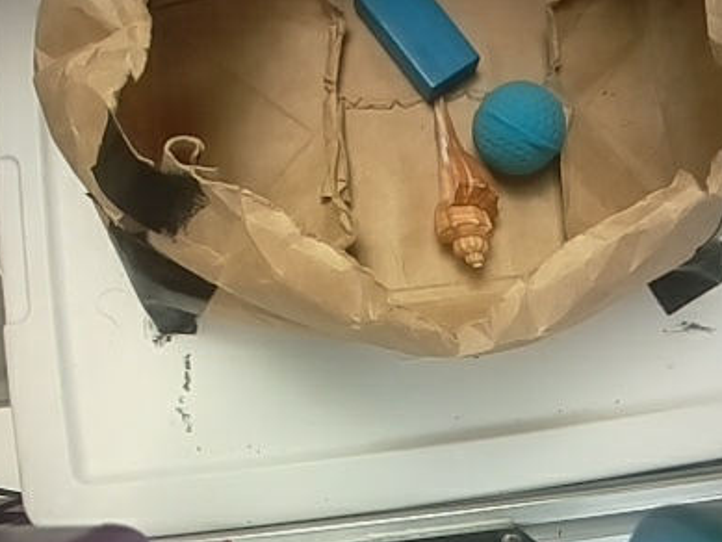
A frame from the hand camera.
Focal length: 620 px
Jaw opening for the teal ball at (520, 129), in inches? Leave out the unit.
1.6
How far does the camera sit from the blue rectangular block at (416, 28), in inches? Leave out the unit.
11.0
Distance of the tan brown-striped spiral shell at (463, 210) from the lens, in inches? Leave out the unit.
10.4
Estimate the real-world distance between the blue rectangular block at (416, 28) and the tan brown-striped spiral shell at (463, 210). (Unit: inches) Leave out the unit.
3.7
